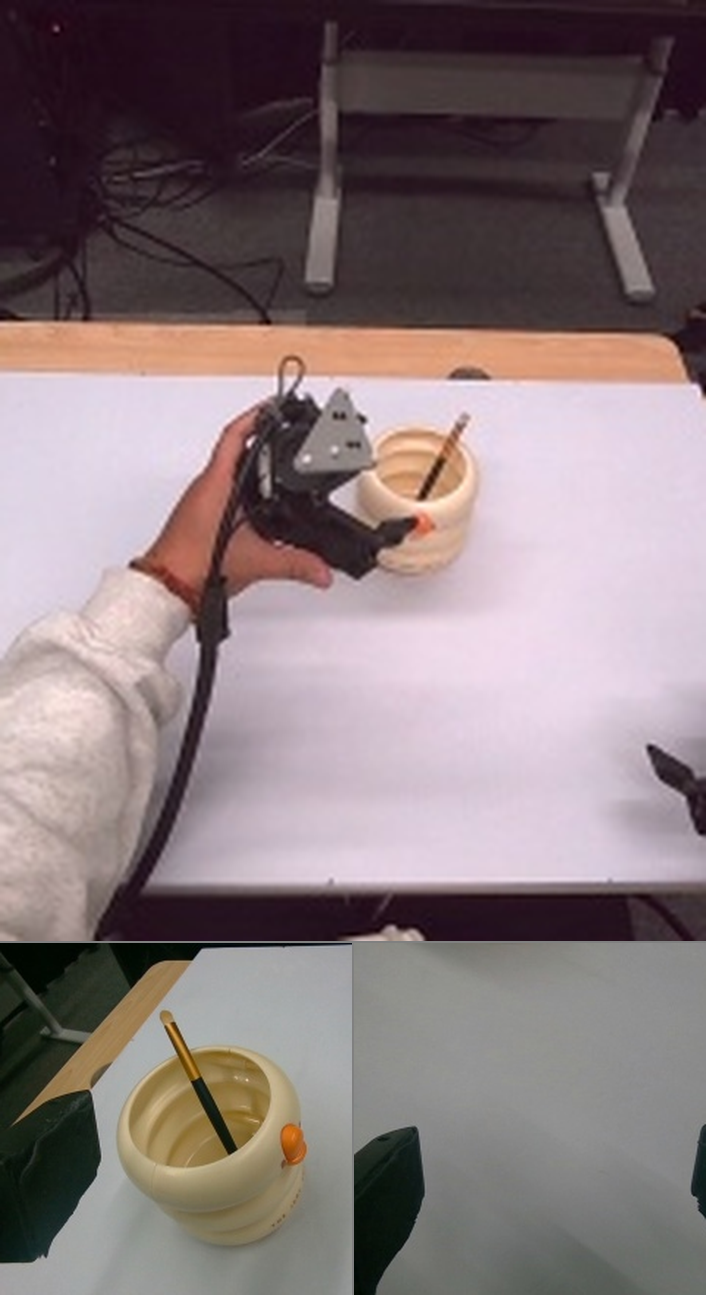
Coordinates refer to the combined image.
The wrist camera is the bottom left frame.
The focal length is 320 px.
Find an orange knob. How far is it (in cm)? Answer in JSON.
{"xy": [292, 1144], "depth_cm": 15.0}
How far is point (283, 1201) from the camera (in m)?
0.191
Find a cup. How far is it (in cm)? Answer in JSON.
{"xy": [214, 1169], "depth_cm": 14.5}
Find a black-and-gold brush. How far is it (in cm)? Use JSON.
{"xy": [200, 1081], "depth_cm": 19.0}
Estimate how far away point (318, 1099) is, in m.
0.272
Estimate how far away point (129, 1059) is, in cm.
36.8
